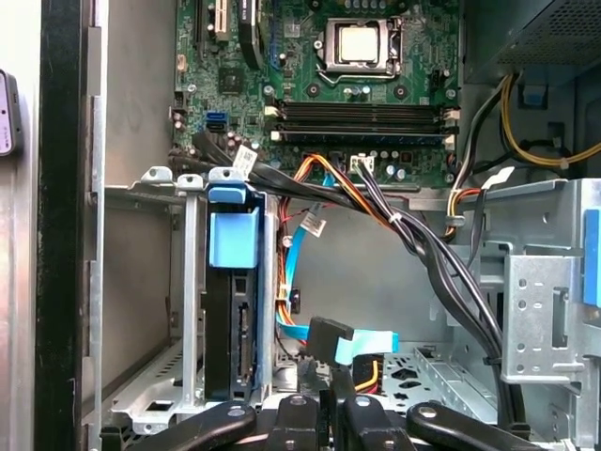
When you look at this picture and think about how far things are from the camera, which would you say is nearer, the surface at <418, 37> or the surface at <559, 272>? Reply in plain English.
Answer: The surface at <559, 272> is closer.
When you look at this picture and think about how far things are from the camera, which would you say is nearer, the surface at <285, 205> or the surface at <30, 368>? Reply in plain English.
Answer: The surface at <30, 368> is closer.
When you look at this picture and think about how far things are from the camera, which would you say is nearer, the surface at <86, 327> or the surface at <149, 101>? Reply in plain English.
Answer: The surface at <86, 327> is closer.
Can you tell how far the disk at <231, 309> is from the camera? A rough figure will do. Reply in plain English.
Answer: Looks like 7 in.
